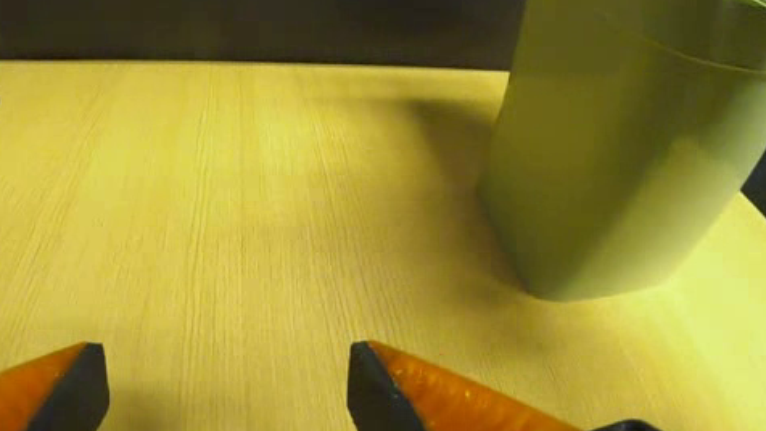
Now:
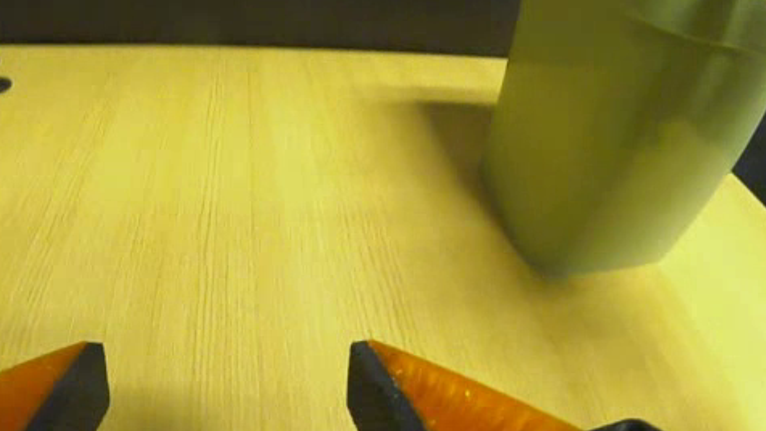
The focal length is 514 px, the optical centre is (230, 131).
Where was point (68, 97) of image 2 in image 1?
[57, 114]
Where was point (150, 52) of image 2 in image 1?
[141, 66]
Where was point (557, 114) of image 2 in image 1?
[560, 128]
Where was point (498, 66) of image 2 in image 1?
[499, 81]
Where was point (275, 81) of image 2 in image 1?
[269, 95]
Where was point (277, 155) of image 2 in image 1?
[270, 173]
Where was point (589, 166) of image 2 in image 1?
[592, 185]
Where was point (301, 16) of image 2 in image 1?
[295, 29]
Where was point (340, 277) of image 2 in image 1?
[336, 287]
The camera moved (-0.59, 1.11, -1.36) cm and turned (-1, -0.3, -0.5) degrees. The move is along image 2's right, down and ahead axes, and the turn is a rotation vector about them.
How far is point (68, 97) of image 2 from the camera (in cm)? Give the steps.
Same point in image 1: (57, 114)
Lens distortion: small
Without the rotation = (57, 114) rotated by (1, 0.3, 0.5) degrees = (60, 104)
Disparity in x = 60 - 68 = -8 px, too small to triangulate
Estimated depth ~ 60.4 cm
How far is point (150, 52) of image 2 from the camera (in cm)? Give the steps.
Same point in image 1: (141, 66)
Lens distortion: too large to triangulate
Estimated depth ~ 71.8 cm
